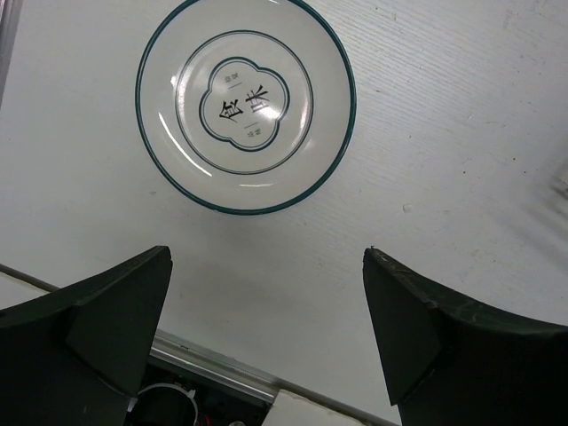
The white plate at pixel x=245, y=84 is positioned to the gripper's left.
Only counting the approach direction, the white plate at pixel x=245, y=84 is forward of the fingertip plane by nineteen centimetres.
